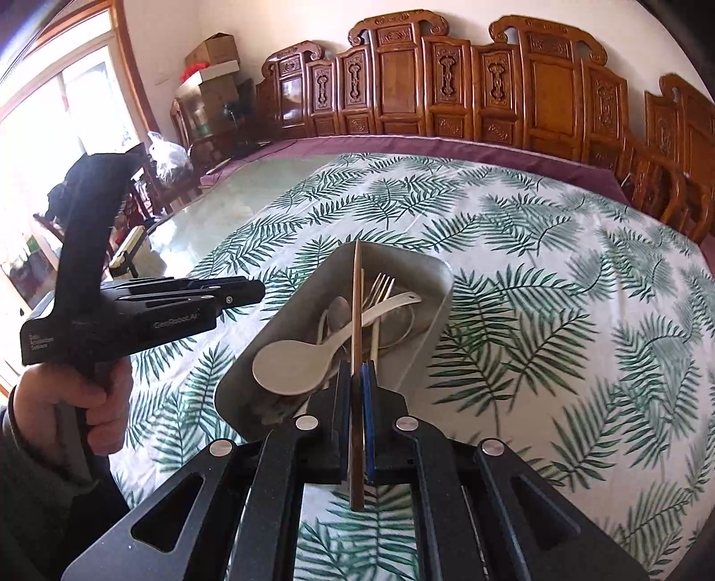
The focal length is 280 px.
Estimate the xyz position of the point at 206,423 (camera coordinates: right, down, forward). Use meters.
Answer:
(-0.145, 0.118, 0.220)

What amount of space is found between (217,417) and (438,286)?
24.6 cm

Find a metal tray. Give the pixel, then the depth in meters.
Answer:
(420, 277), 0.260 meters

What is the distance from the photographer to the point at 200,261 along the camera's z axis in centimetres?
42.5

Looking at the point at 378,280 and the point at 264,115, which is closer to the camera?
the point at 378,280

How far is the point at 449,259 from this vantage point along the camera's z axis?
1.014ft

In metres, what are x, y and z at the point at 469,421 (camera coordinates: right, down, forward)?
(0.088, 0.092, 0.186)

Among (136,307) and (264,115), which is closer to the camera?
(136,307)

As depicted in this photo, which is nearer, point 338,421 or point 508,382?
point 338,421

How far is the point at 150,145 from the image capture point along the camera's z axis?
1.267 m

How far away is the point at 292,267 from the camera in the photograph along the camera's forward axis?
356 mm

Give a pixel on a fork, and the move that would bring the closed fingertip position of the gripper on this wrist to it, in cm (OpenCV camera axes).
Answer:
[380, 286], offset (2.2, -5.1, 13.6)

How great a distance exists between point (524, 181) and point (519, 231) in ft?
0.627

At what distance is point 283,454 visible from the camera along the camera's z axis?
6.4cm

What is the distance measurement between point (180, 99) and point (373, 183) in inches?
70.02

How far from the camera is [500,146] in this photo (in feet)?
2.786

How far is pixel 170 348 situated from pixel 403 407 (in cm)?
33.0

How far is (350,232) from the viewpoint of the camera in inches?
15.17

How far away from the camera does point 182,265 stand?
436 millimetres

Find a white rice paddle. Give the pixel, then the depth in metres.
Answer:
(289,366), 0.209 metres
